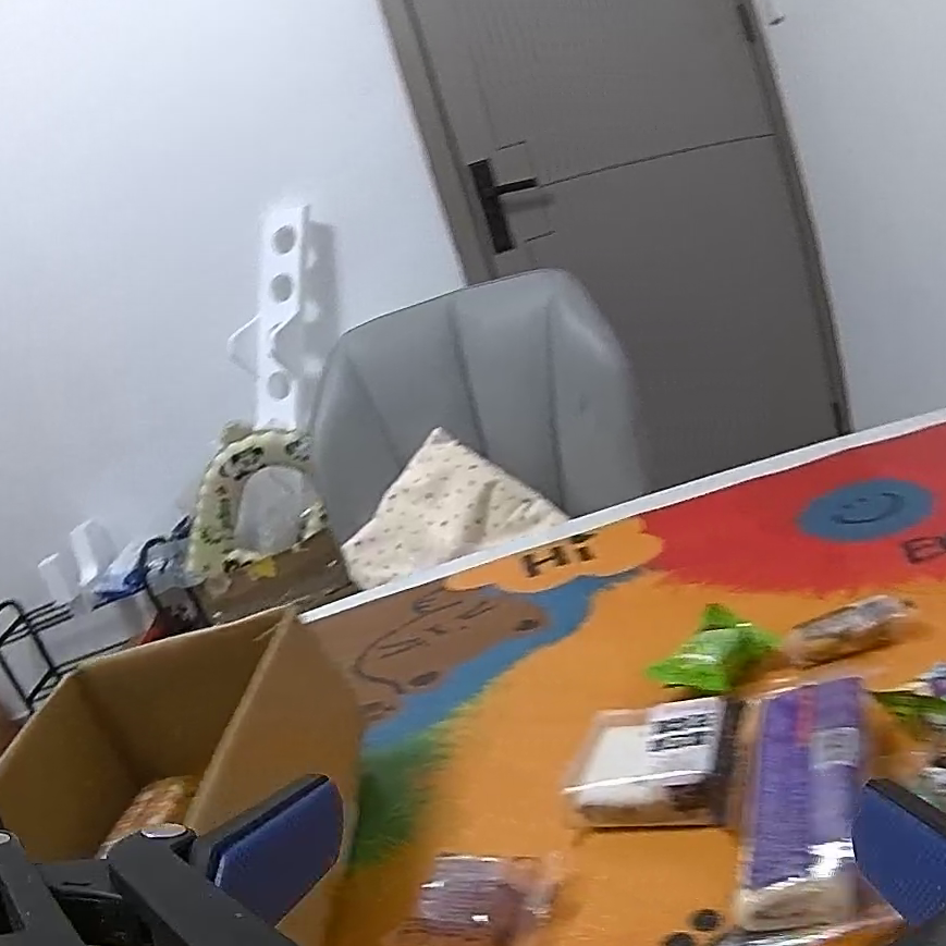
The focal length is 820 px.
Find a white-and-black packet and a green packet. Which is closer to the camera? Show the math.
White-and-black packet: pixel (660, 759), depth ≈ 32.1 cm
Green packet: pixel (709, 655), depth ≈ 38.0 cm
Comparison: 32.1 < 38.0
Closer: white-and-black packet
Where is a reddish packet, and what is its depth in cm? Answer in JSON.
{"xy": [475, 900], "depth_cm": 28.7}
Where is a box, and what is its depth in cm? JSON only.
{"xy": [186, 721], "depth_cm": 40.1}
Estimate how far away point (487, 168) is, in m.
1.750
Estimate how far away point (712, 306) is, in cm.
196.0
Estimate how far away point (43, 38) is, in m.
1.396
